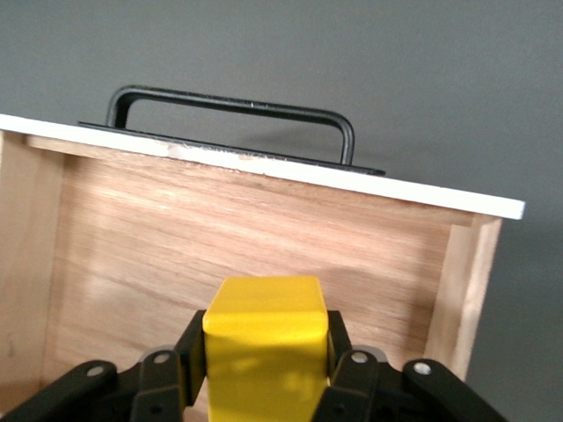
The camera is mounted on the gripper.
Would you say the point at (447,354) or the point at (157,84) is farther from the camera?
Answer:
Farther: the point at (157,84)
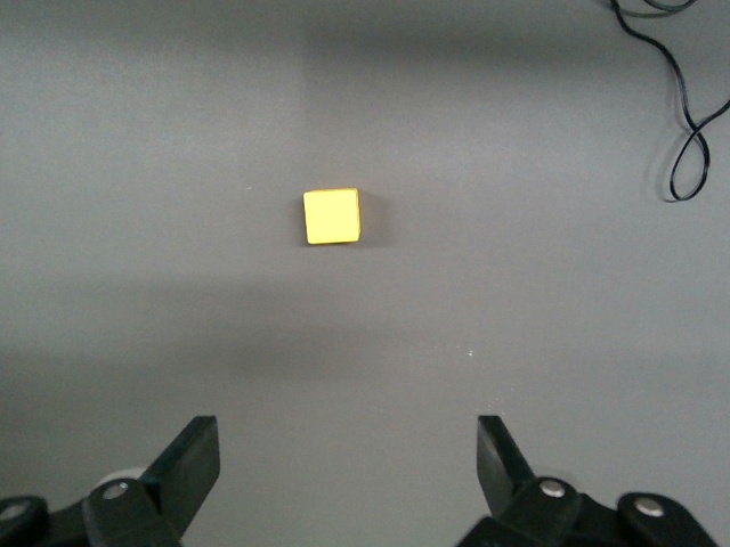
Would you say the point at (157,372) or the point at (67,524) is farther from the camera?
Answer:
Farther: the point at (157,372)
